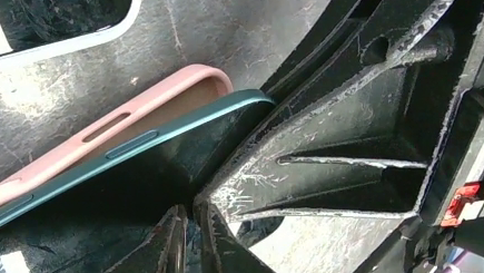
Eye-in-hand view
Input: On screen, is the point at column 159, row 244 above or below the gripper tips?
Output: Below.
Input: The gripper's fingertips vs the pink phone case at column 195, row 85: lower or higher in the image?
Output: Lower.
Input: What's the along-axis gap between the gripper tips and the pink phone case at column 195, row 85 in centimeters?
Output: 4.5 cm.
